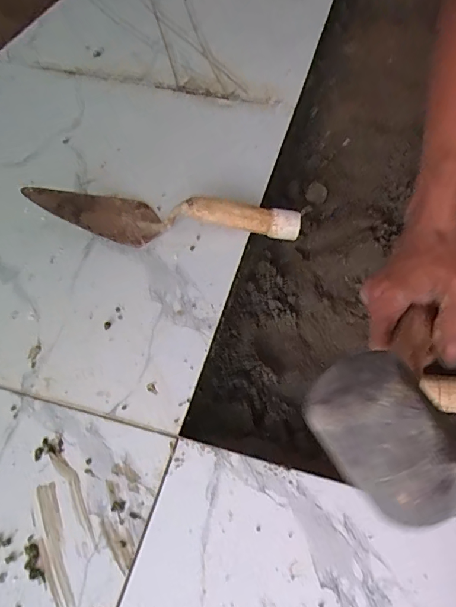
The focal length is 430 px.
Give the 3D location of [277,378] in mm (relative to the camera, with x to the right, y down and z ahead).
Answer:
(51, 78, 445)

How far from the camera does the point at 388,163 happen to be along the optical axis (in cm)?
62.7

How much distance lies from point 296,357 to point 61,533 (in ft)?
0.891

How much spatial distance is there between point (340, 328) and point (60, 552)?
1.130ft

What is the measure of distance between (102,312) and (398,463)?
0.307 meters

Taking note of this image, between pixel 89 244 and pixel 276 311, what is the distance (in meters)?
0.219

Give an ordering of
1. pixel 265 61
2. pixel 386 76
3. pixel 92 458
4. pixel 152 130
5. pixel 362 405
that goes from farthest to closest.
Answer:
pixel 265 61, pixel 386 76, pixel 152 130, pixel 92 458, pixel 362 405

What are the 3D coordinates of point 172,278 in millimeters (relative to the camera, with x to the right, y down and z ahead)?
(-57, -25, 452)

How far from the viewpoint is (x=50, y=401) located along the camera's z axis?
37.5cm

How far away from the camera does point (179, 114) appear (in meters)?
0.626

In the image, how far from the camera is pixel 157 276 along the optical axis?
1.491ft

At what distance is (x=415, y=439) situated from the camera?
207mm

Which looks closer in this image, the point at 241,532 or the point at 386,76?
the point at 241,532

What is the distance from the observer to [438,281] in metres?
0.310

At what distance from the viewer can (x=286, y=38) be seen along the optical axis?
1.217m

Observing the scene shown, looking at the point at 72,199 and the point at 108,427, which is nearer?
the point at 108,427

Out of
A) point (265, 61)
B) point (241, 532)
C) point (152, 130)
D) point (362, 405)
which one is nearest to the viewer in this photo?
point (362, 405)

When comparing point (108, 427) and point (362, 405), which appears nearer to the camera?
point (362, 405)

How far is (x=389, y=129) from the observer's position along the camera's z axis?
0.664 m

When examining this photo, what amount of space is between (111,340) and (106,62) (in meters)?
0.506

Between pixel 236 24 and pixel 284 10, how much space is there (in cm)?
20.6

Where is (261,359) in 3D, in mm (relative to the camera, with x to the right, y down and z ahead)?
(36, 60, 455)

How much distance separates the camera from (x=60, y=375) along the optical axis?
0.389 metres
